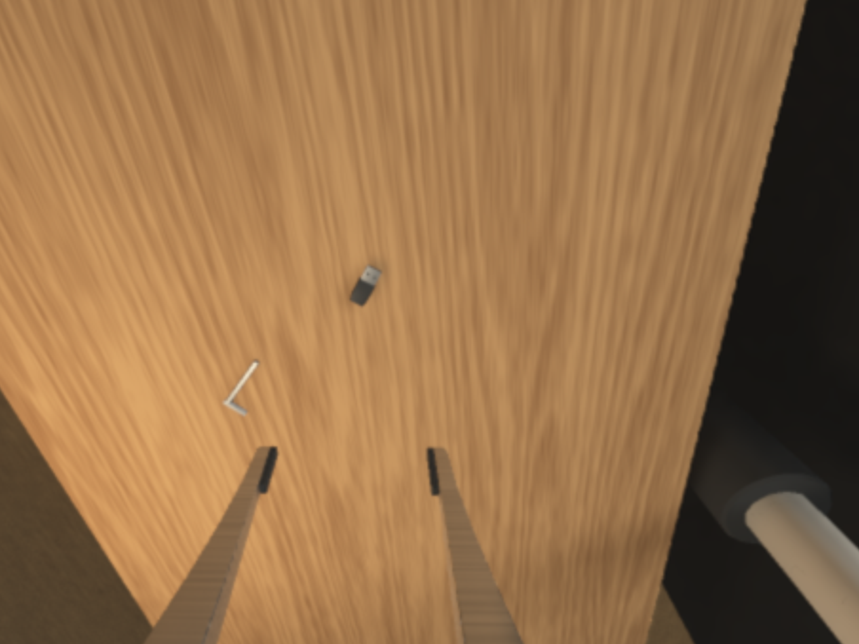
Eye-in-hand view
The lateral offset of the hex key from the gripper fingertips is 116 mm left.
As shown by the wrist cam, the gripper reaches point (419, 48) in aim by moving up.
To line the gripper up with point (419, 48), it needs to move 33 mm right.
